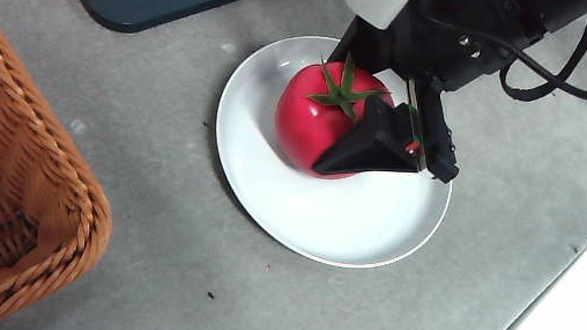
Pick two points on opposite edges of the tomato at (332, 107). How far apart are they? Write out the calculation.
True span ≈ 7.6 cm
Endpoints: (298, 167), (356, 68)
Apparent span = √((356 - 298)² + (167 - 68)²) = 115 px
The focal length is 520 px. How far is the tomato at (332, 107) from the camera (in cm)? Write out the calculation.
Distance = focal length · true span / apparent span = 520 · 7.6 / 115 = 34.4 cm
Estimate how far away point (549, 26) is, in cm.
28.9
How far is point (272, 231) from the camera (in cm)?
35.5
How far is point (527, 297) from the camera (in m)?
0.434
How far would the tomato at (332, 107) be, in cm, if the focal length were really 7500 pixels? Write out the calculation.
Distance = focal length · true span / apparent span = 7500 · 7.6 / 115 = 495.7 cm
